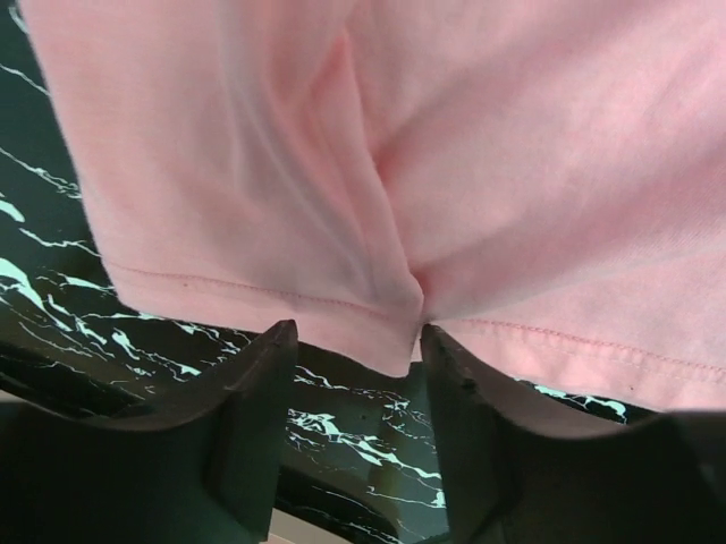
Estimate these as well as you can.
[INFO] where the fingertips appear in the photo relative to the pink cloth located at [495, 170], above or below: below
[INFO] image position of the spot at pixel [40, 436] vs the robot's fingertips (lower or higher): lower
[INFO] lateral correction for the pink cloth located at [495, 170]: right
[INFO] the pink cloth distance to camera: 11 cm
